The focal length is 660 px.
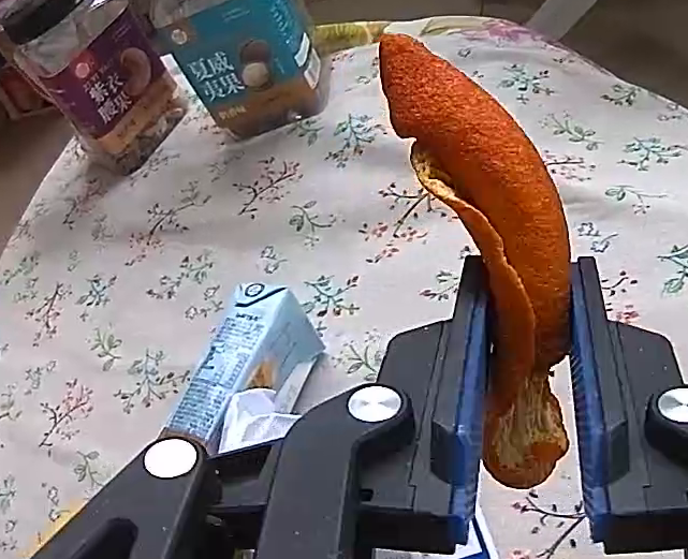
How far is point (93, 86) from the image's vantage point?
502 millimetres

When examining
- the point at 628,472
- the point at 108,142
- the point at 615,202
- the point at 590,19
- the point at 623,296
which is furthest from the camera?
the point at 590,19

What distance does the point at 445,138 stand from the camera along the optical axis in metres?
0.10

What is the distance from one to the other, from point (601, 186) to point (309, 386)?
0.20 metres

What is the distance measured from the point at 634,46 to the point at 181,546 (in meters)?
0.90

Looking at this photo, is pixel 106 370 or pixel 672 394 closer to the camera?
pixel 672 394

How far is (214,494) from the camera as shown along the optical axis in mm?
77

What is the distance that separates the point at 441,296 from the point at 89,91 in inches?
13.31

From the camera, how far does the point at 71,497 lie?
37.1 cm

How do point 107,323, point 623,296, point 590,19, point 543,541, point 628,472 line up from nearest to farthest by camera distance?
point 628,472 < point 543,541 < point 623,296 < point 107,323 < point 590,19

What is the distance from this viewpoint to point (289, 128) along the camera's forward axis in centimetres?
49.5

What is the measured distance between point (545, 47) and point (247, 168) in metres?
0.25

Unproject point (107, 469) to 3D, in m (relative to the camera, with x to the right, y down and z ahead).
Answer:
(-0.147, 0.119, 0.374)

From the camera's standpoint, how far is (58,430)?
0.41 m

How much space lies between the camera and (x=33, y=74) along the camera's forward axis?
505 mm

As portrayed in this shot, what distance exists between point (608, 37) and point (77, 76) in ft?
2.31

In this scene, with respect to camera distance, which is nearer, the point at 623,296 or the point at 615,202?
the point at 623,296

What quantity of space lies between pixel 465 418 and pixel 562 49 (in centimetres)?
45.5

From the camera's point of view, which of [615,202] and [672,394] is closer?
[672,394]

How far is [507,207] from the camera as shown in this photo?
101mm

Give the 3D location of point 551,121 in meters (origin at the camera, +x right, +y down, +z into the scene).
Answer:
(0.139, -0.106, 0.422)

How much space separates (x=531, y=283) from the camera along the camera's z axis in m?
0.10

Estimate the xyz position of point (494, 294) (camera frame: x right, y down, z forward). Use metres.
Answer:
(0.024, 0.003, 0.105)
